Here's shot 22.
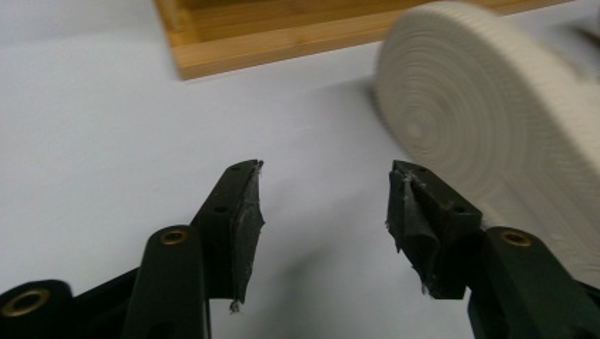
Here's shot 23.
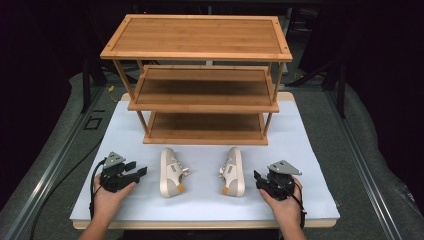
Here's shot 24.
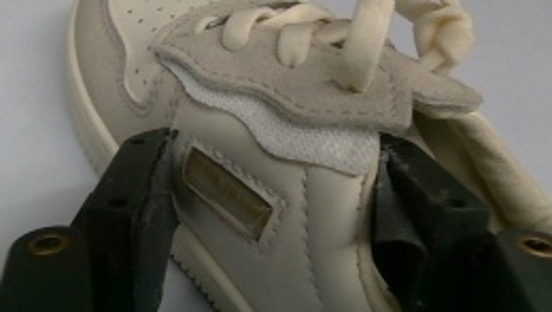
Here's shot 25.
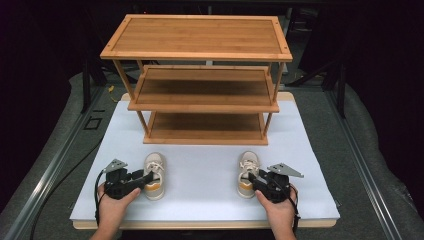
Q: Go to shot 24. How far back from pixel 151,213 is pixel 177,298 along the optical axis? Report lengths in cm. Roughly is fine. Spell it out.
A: five centimetres
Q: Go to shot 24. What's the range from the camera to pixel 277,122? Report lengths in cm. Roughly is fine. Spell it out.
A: eight centimetres
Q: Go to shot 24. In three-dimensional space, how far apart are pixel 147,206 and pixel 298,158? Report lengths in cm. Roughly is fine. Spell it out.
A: three centimetres
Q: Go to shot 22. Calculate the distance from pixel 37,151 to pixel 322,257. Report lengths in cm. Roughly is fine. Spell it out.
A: fifteen centimetres
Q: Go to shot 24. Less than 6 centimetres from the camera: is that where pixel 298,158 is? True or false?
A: false
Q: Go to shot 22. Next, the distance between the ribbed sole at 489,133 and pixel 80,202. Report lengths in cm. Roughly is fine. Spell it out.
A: eighteen centimetres
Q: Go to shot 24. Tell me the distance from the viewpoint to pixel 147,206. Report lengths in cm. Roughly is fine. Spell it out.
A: seven centimetres
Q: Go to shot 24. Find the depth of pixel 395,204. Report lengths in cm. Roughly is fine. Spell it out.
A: eight centimetres
